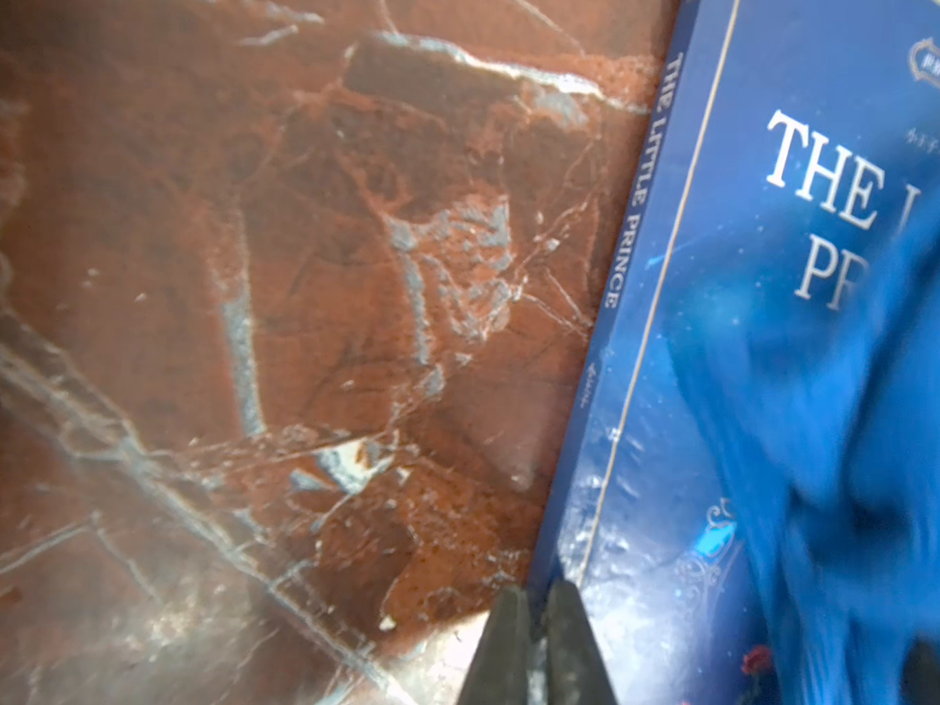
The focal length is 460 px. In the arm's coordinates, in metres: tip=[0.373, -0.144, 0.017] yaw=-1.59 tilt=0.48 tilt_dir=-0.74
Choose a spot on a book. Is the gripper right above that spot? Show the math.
Book: pixel (724, 255)
Where the gripper would land: (525, 581)
Error right in the picture ≈ 0.046 m
Error up in the picture ≈ 0.068 m
Picture right, in the arm's axes = (cos(yaw), sin(yaw)) = (cos(-1.59), sin(-1.59)) = (-0.019, -1.000)
Picture up, in the arm's axes = (-sin(yaw), cos(yaw)) = (1.000, -0.019)
Move = error right · picture right + error up · picture up = 0.046 · (-0.019, -1.000) + 0.068 · (1.000, -0.019) = (0.067, -0.047) m
New position = tip + move = (0.373, -0.144) + (0.067, -0.047) = (0.440, -0.191) m
Distance to move = √(0.067² + (-0.047)²) = 0.082 m
Lined up (within 0.02 m)? 0.082 ≥ 0.02, so no
